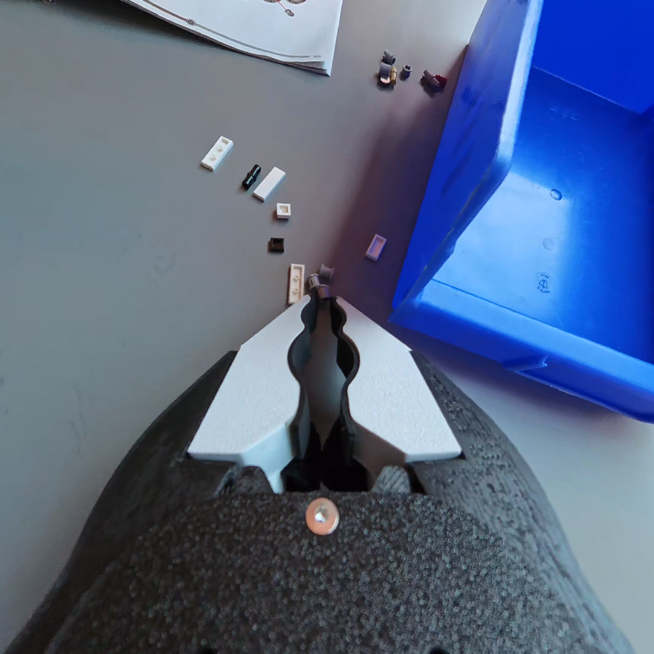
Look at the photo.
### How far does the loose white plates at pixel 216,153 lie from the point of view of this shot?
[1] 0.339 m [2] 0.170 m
2

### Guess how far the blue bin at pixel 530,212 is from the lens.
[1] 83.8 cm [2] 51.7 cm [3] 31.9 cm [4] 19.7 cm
4

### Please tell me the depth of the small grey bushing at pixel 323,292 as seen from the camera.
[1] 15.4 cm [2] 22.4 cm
1

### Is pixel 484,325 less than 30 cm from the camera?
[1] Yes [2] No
1

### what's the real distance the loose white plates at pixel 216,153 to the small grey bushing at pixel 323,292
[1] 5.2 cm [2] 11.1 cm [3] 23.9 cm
2

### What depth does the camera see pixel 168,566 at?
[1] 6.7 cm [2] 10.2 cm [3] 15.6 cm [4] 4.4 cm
4

